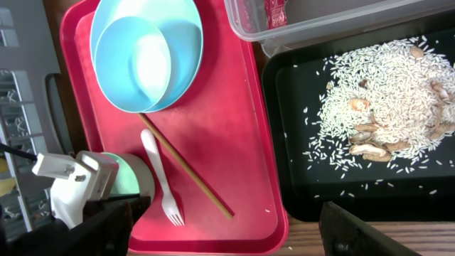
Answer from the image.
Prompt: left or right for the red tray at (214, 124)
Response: Left

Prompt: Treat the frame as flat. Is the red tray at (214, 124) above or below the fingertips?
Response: Above

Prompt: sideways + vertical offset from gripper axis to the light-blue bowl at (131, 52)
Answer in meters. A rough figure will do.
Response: Left by 0.14 meters / up by 0.03 meters

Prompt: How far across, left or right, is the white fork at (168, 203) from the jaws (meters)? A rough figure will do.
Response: Left by 0.09 meters

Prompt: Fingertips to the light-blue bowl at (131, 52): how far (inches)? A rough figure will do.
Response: Approx. 12 inches

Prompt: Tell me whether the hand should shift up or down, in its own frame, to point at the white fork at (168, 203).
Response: Down

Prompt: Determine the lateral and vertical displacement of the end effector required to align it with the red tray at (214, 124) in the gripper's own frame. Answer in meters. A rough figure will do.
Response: Left by 0.02 meters / down by 0.06 meters

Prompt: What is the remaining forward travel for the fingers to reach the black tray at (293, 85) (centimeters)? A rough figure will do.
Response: Approx. 20 centimeters

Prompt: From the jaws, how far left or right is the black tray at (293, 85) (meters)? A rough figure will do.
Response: Right by 0.08 meters

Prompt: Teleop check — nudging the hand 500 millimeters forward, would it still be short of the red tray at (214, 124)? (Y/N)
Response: N

